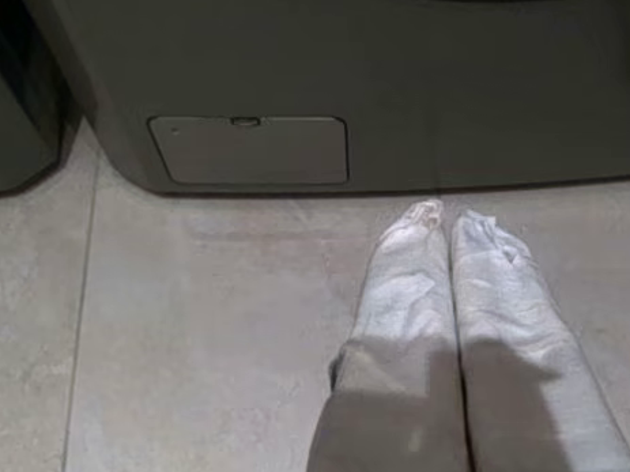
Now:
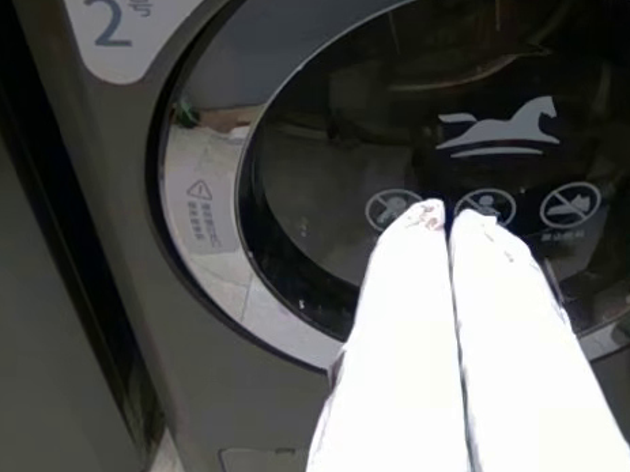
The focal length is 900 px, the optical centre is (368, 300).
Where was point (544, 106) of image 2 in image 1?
out of view
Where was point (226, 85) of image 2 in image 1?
out of view
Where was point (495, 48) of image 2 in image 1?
out of view
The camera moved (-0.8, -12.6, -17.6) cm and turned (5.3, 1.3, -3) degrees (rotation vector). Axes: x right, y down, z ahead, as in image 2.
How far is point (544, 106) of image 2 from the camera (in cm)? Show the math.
Match in image 1: out of view, so can't triangulate
Depth by eye ≈ 68.3 cm
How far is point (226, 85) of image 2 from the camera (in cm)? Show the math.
Match in image 1: out of view, so can't triangulate
Depth by eye ≈ 63.8 cm
